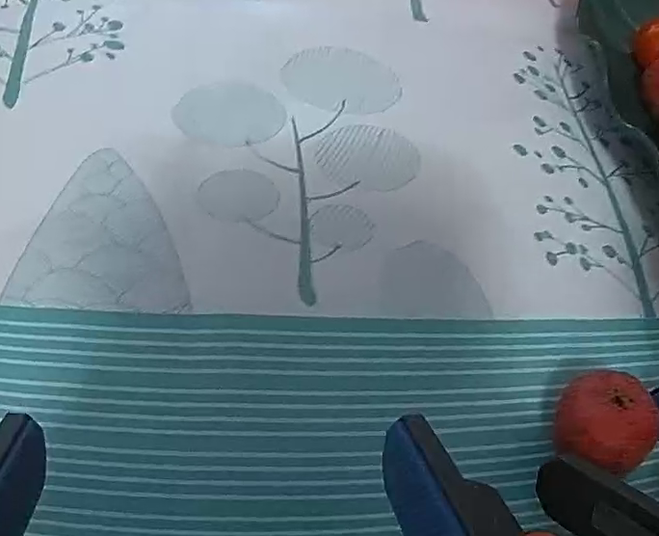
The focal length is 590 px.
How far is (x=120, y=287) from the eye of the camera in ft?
0.526

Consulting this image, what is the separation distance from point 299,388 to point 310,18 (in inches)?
5.83

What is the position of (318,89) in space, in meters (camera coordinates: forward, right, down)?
(0.208, -0.003, -0.064)

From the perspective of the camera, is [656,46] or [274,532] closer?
[274,532]

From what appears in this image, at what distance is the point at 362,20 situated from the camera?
0.230 metres

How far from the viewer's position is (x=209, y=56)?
205mm

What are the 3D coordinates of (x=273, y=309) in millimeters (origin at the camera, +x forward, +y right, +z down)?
(167, -16, 12)

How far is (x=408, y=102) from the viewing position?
214 millimetres

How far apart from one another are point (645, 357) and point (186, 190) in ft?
0.549

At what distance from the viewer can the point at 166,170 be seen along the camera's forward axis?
0.591 feet

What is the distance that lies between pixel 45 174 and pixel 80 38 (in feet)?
0.212

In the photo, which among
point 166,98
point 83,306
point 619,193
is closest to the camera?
point 83,306

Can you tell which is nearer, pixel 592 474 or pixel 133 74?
pixel 592 474

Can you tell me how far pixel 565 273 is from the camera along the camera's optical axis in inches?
7.68

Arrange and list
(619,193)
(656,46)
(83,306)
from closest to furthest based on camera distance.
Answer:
1. (83,306)
2. (619,193)
3. (656,46)

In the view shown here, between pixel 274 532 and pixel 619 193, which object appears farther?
pixel 619 193

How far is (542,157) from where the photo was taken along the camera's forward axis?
217 mm

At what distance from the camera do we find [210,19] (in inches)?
8.46

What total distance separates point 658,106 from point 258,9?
0.581 feet

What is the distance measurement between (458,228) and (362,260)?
37 mm

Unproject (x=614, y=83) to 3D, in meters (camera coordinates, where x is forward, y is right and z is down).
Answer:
(0.212, 0.118, -0.072)

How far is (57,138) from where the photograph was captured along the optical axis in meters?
0.177

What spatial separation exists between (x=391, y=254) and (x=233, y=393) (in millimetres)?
65
